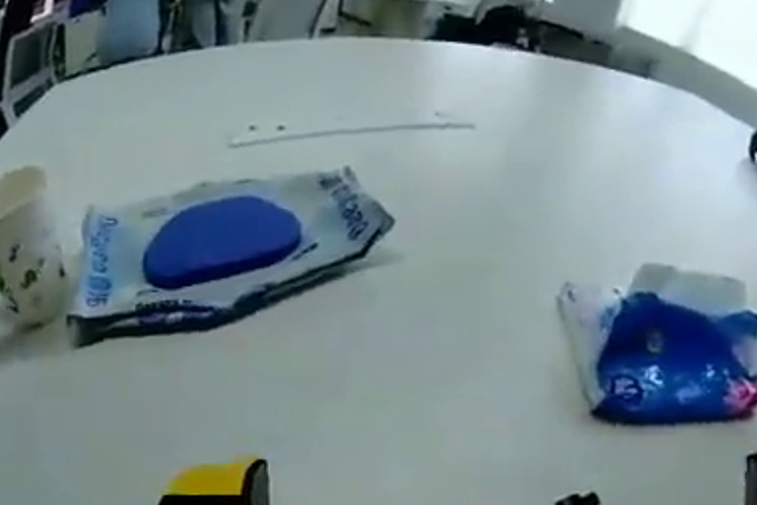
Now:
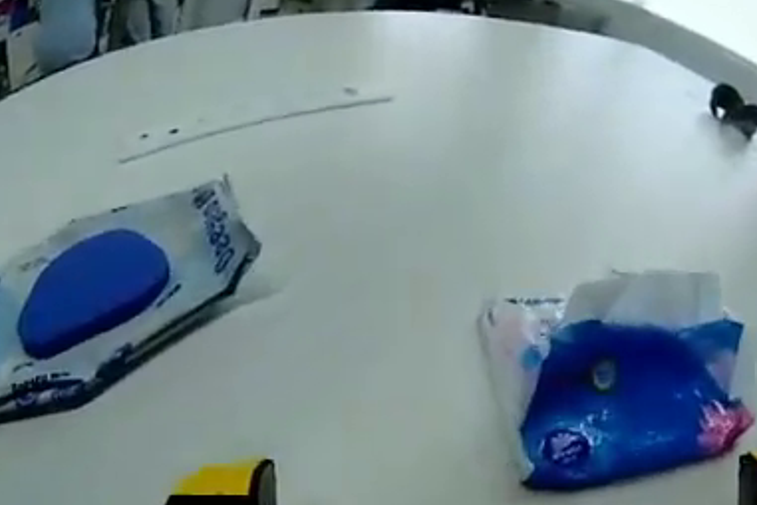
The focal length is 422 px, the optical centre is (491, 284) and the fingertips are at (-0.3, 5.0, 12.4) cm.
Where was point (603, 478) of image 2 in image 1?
[652, 418]
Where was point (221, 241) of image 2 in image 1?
[354, 216]
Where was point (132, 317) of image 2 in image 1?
[267, 265]
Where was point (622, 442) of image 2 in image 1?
[667, 394]
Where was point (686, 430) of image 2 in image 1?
[715, 393]
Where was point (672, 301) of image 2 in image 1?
[707, 293]
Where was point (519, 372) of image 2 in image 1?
[595, 329]
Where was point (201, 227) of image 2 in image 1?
[331, 204]
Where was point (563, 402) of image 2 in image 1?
[624, 356]
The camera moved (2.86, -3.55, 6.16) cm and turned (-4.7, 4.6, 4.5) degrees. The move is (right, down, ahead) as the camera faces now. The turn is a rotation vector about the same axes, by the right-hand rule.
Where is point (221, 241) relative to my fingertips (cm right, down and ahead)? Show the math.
In image 1: (354, 216)
Lens distortion: too large to triangulate
Estimated depth: about 19.2 cm
Right of the camera: about -14.5 cm
Down from the camera: about -2.3 cm
Offset = (right, down, depth) - fingertips = (-14.5, -2.3, 19.2) - (-0.3, 5.0, 12.4) = (-14.2, -7.3, 6.8) cm
Is that point where the fingertips would close? no
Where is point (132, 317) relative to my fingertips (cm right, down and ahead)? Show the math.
In image 1: (267, 265)
Lens distortion: too large to triangulate
Estimated depth: about 15.7 cm
Right of the camera: about -18.5 cm
Down from the camera: about 1.7 cm
Offset = (right, down, depth) - fingertips = (-18.5, 1.7, 15.7) - (-0.3, 5.0, 12.4) = (-18.2, -3.3, 3.3) cm
Is that point where the fingertips would close? no
